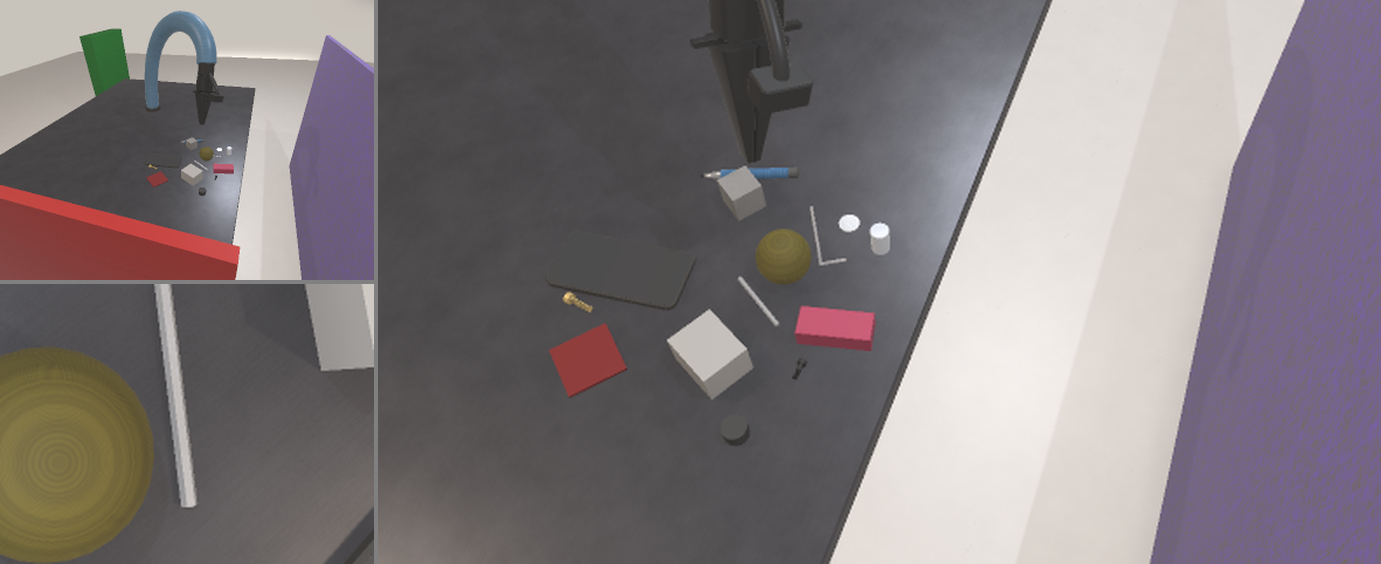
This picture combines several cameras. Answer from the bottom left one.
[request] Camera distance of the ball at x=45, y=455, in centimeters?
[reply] 19.3 centimeters.
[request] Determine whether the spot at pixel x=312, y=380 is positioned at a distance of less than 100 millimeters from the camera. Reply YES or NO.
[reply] NO.
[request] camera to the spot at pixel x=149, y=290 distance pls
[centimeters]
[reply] 25.6 centimeters.
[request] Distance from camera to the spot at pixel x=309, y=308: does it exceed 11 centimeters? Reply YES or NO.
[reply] YES.
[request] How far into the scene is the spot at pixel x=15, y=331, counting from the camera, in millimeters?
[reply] 246 millimeters.
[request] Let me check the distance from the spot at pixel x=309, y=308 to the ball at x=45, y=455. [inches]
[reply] 4.5 inches.
